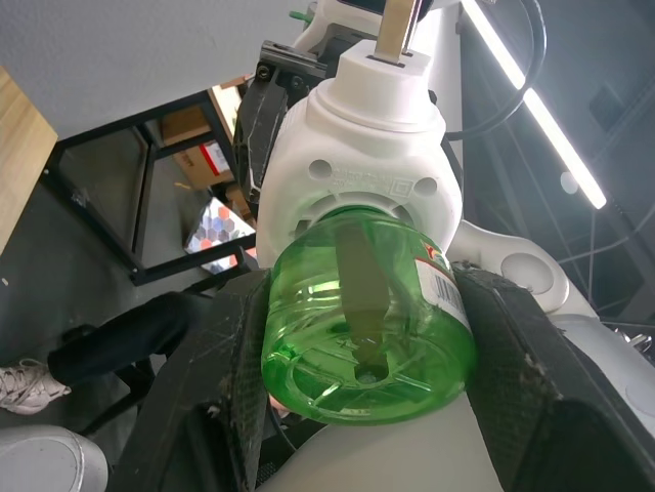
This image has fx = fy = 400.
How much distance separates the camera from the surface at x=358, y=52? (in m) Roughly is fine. 0.10
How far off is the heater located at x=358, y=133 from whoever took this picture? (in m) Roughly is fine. 0.09
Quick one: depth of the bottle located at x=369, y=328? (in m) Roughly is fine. 0.07
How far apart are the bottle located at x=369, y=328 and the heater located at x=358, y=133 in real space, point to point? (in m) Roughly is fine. 0.04
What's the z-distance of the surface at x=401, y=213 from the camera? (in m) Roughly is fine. 0.10
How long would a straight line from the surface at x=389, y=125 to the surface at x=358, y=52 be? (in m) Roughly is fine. 0.02
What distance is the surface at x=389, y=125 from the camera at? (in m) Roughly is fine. 0.09
